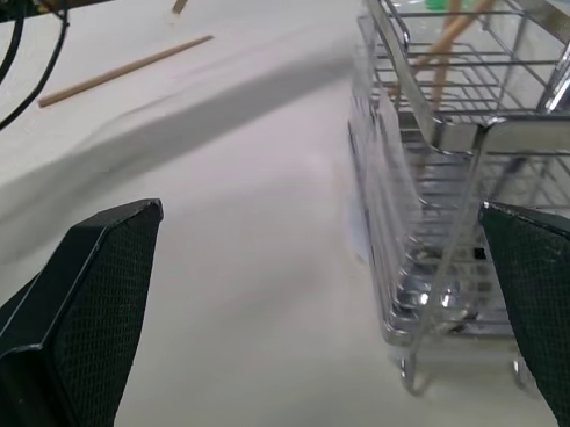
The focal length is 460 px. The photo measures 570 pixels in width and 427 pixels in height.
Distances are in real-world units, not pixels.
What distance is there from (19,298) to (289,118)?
38.2 centimetres

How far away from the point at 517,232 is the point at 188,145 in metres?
0.34

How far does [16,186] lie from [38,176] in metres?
0.02

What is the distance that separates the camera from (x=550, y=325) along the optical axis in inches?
3.15

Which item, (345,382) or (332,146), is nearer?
(345,382)

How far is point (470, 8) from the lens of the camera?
0.25 meters

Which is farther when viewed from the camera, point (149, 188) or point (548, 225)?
point (149, 188)

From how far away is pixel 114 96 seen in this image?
460mm

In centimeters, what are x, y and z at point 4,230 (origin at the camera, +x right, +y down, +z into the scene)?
(-20.2, 1.2, 31.6)

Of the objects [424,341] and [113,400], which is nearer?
[113,400]

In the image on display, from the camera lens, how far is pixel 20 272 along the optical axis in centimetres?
28.8

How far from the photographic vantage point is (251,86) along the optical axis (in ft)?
1.56

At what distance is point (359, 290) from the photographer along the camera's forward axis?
0.28 metres

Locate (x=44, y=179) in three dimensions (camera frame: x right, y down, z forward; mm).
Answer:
(-195, -28, 358)

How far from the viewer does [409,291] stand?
0.22 metres

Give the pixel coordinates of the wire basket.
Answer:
[468,143]

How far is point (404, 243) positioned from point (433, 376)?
2.96 inches

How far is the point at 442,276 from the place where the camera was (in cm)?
19.5
